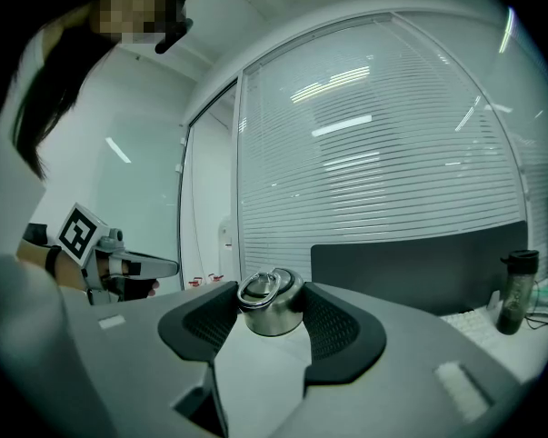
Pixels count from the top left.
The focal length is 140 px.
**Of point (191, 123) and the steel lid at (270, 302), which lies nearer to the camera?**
steel lid at (270, 302)

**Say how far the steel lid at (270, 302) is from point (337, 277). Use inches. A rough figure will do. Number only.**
15

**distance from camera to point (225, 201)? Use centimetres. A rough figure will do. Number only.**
201

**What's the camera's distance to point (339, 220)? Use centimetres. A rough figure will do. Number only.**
43

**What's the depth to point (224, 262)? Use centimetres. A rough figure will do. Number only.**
173

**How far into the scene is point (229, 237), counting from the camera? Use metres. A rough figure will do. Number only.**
1.77

